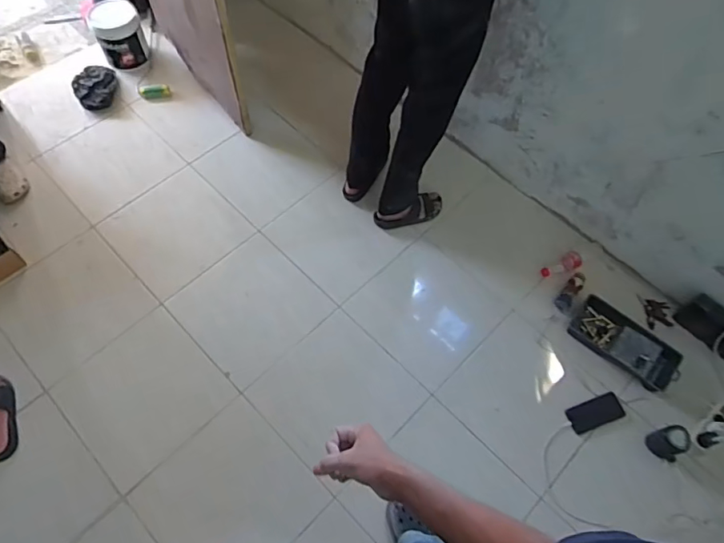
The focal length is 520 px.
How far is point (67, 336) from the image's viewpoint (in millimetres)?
1527

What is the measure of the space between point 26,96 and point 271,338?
1325 millimetres

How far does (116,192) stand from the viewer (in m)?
1.733

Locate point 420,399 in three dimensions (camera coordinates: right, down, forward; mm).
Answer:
(168, 364, 1475)

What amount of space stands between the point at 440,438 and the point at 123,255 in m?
1.129

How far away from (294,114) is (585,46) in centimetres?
97.6

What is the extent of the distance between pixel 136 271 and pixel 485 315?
110.1 centimetres

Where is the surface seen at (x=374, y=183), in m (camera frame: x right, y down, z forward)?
(0.041, -0.289, 1.693)

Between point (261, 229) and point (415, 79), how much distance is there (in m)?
0.691

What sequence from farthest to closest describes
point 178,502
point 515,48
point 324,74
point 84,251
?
1. point 324,74
2. point 84,251
3. point 515,48
4. point 178,502

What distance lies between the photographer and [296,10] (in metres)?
2.000

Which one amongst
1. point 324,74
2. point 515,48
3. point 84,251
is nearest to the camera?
point 515,48

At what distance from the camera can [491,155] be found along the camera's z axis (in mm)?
1789

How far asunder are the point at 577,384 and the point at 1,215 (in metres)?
1.837

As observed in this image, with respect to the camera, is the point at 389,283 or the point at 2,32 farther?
the point at 2,32

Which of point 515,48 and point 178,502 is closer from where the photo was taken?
point 178,502

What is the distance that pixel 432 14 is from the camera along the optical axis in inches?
45.95

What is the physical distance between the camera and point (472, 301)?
1.586 meters

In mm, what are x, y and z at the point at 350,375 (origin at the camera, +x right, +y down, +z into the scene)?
(-34, 303, 1512)

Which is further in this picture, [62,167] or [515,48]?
[62,167]

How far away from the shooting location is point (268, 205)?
68.22 inches

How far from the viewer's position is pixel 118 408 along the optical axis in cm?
142.8

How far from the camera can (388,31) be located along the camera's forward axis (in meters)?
1.288
